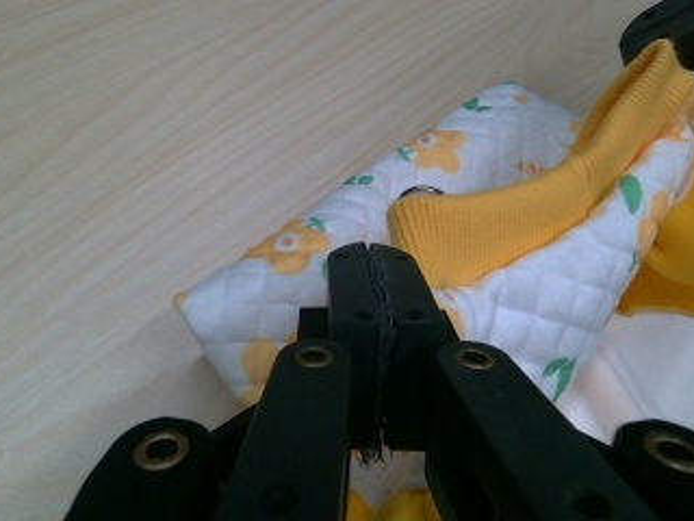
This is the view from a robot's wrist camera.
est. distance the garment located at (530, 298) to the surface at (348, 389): 2.3in
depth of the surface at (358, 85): 9.8in
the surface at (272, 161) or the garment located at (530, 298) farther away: The surface at (272, 161)
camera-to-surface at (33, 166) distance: 7.3in
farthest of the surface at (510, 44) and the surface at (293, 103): The surface at (510, 44)
